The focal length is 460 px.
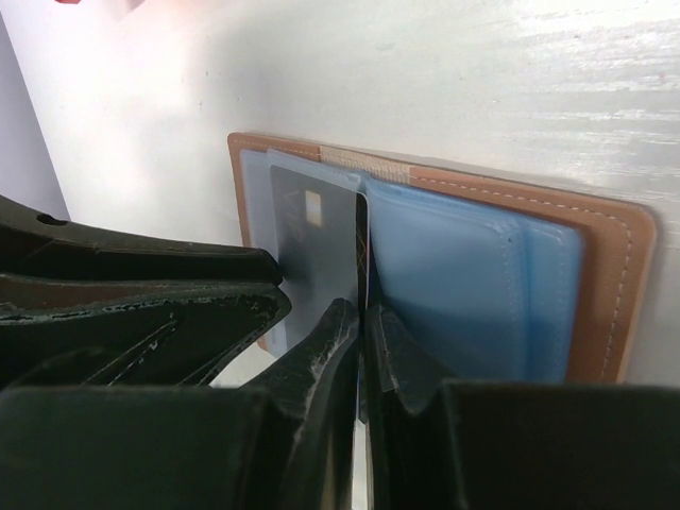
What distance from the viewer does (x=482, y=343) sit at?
12.1cm

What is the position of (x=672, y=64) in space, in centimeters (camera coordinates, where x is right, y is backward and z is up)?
(5.7, -7.4, 3.3)

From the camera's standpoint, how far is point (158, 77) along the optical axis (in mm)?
244

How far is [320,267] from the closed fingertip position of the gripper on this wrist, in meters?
0.031

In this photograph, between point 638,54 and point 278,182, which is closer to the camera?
point 638,54

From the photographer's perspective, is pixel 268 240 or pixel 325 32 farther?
pixel 268 240

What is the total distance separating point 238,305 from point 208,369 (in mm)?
26

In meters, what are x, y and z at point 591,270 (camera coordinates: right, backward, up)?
(0.054, -0.094, -0.003)

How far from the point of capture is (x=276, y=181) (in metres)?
0.181

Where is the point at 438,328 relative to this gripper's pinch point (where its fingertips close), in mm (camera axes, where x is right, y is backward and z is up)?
(21, 17, -4)

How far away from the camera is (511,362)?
0.376 ft

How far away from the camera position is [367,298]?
5.98 inches

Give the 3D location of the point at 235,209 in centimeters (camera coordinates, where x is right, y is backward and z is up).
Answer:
(-4.9, -22.1, 2.1)

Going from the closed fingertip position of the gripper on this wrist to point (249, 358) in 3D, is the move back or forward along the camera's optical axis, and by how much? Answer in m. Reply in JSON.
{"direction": "forward", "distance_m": 0.120}

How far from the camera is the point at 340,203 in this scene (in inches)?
6.02

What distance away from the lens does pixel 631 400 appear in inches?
1.27

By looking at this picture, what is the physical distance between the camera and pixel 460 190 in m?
0.114

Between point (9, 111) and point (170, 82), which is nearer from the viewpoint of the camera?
point (170, 82)

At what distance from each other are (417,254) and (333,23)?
0.072 m

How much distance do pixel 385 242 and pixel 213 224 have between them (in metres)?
0.136

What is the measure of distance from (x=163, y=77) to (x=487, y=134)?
0.193 m

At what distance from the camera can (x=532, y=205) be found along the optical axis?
100mm

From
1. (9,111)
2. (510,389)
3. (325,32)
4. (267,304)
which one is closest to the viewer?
(510,389)

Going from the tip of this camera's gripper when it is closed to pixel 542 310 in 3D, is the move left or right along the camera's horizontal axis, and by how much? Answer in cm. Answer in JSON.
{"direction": "right", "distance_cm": 4.0}

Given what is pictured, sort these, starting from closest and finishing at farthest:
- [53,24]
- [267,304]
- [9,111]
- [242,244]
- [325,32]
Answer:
[325,32]
[267,304]
[242,244]
[53,24]
[9,111]

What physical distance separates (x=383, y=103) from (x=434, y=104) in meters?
0.018

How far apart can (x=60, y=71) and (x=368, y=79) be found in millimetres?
384
